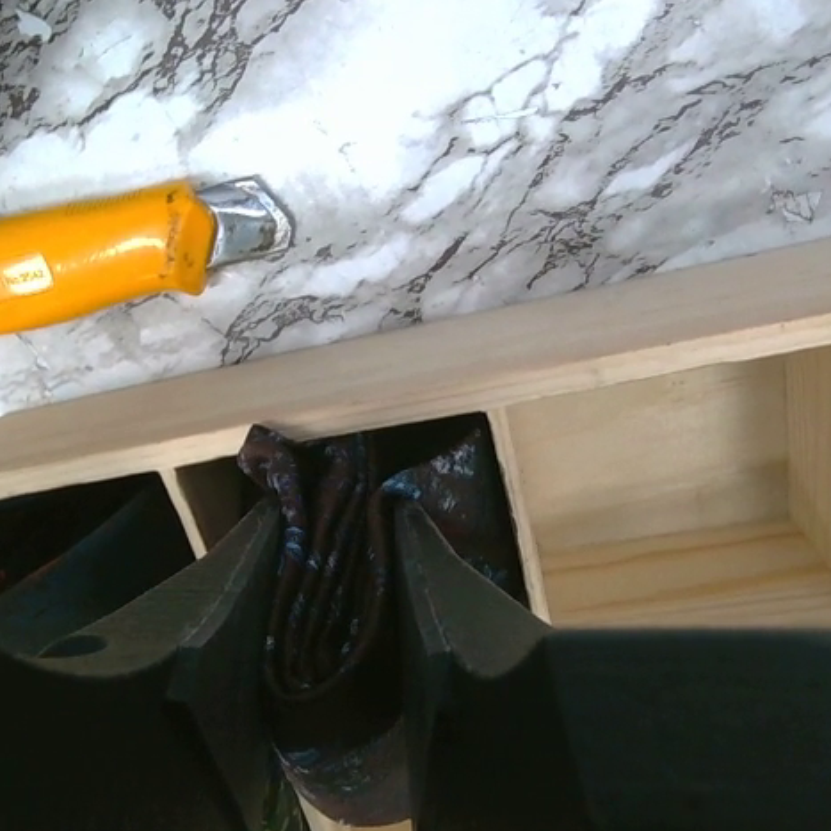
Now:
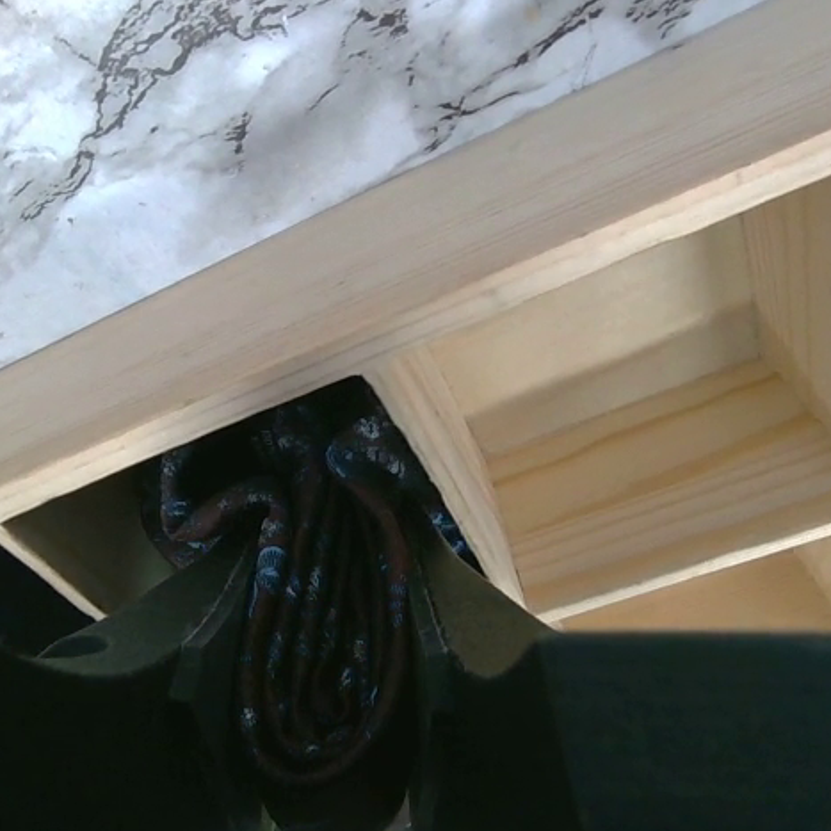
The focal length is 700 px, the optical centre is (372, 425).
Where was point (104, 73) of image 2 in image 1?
[228, 339]
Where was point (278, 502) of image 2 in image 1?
moved
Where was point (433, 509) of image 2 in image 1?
moved
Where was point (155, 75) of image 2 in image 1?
[260, 341]
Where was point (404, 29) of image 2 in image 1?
[420, 319]
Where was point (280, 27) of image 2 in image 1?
[339, 316]
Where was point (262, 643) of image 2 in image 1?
on the gripper
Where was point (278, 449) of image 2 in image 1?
moved
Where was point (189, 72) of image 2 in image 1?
[280, 340]
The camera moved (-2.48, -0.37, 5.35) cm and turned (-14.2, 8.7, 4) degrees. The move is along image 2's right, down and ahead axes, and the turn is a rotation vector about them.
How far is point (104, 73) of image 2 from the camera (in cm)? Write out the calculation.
Match in image 1: (228, 339)
Lens distortion: small
With the camera's turn undone = (228, 339) rotated by (14.2, -8.7, -4) degrees = (86, 160)
Shift in y = 160 - 73 = 87 px
Pixels from centre = 160 - 425 = -265 px
Depth = (focal length * move down - pixels from centre * move ahead) / shift = (700 * (-0.37) - (-265) * 5.35) / 87 = (-259 - (-1417.75)) / 87 = 1158.75 / 87 = 13.3 cm
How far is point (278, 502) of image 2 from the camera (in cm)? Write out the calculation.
Match in image 1: it moved, so can't triangulate
Depth by eye: about 11.9 cm
